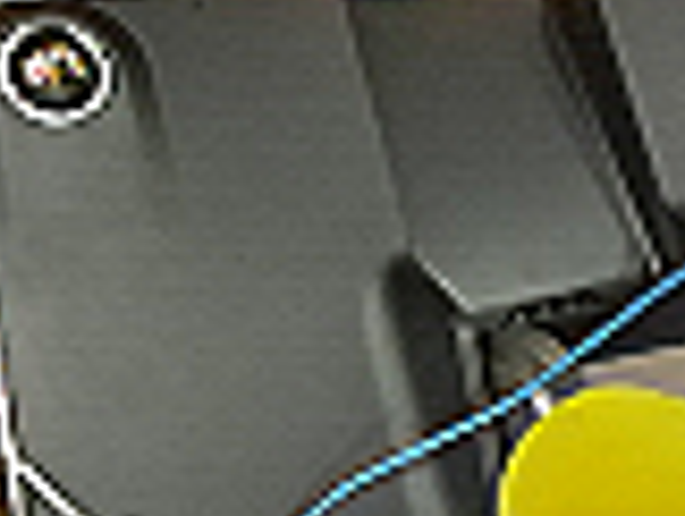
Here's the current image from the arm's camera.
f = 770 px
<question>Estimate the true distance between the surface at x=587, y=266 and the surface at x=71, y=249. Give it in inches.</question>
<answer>12.6</answer>
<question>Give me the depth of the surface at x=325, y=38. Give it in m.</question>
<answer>0.471</answer>
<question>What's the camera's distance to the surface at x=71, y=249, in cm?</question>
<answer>40.5</answer>
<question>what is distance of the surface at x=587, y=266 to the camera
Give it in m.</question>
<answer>0.510</answer>
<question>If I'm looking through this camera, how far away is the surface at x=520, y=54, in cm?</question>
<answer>55.2</answer>
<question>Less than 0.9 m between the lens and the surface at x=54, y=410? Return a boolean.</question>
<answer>True</answer>
